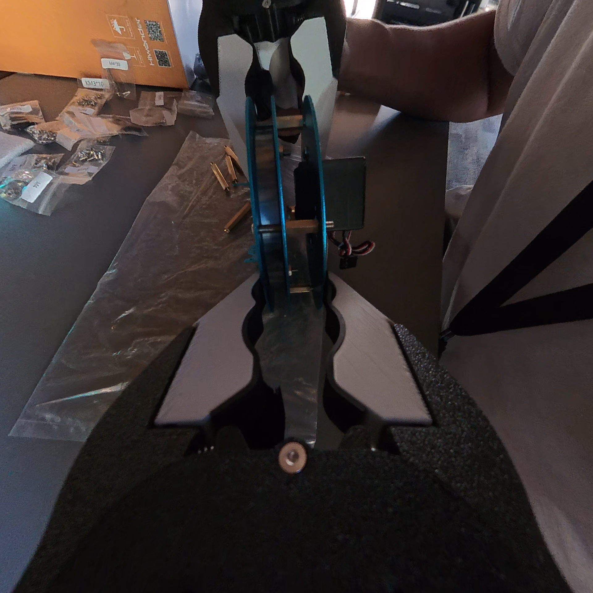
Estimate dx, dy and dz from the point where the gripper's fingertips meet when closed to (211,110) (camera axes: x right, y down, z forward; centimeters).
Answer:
(-10.9, -22.3, 16.6)

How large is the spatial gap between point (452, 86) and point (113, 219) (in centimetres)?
40.5

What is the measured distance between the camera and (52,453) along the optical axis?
140mm

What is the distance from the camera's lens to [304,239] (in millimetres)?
224

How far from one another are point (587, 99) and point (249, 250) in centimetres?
21.5

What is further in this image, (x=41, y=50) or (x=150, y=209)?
(x=41, y=50)

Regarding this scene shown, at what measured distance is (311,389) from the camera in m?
0.167

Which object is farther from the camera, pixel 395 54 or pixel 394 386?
pixel 395 54

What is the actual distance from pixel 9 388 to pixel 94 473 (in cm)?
16.9

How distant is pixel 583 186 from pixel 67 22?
514 mm

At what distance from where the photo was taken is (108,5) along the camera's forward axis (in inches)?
10.88

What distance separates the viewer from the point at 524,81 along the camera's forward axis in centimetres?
20.2

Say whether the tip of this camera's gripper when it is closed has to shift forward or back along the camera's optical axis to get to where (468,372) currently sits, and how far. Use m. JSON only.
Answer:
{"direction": "forward", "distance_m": 0.037}

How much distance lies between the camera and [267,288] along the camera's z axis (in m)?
0.128

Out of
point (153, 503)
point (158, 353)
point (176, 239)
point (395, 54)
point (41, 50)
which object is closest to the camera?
point (153, 503)

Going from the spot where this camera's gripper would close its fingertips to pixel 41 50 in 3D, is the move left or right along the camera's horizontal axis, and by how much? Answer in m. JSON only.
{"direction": "left", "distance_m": 0.319}

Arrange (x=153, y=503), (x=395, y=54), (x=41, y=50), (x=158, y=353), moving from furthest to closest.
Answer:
(x=41, y=50) → (x=395, y=54) → (x=158, y=353) → (x=153, y=503)

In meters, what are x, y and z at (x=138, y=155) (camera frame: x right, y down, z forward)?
(-0.172, -0.154, 0.271)

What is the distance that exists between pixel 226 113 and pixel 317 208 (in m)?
0.106

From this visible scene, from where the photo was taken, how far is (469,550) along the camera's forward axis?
0.040 metres

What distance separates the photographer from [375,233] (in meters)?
0.242

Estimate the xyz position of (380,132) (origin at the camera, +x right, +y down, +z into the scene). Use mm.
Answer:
(112, -220, 333)

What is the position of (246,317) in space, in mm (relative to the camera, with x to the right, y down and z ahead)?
(-19, 8, 97)

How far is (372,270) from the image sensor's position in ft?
0.721

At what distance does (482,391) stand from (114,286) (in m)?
0.285

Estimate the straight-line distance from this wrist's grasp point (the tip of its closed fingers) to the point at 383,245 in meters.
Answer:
0.121

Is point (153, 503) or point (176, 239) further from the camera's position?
point (176, 239)
